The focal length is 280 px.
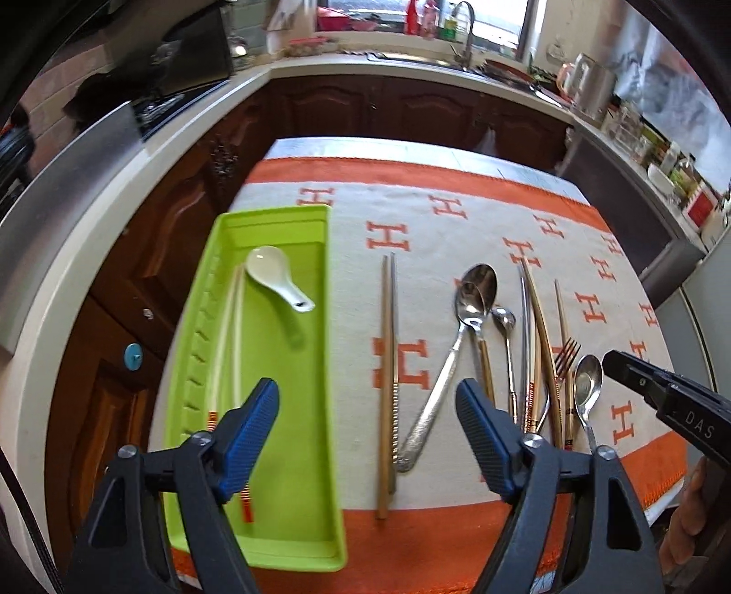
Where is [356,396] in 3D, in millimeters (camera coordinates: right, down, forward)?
(-6, 68, 213)

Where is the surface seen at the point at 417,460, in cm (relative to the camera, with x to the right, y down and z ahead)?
(4.0, 11.4, 18.7)

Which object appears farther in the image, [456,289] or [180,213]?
[180,213]

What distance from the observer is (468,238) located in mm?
318

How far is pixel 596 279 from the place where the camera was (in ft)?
0.996

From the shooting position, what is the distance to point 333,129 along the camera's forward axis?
31.62 inches

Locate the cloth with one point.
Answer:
(439,238)

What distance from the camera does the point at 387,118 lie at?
0.768 meters

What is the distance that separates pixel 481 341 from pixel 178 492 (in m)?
0.235

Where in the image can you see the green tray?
[293,526]

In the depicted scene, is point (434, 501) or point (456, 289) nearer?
point (434, 501)

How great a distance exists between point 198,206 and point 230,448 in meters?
0.518

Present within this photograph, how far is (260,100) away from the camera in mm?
618

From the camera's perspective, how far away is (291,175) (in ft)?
1.229

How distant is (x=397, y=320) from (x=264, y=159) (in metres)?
0.360

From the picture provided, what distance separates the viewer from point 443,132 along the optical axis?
80.5 centimetres

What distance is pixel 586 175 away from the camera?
672 mm

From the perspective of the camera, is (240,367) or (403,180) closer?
(240,367)

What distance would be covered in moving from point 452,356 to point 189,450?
213 mm
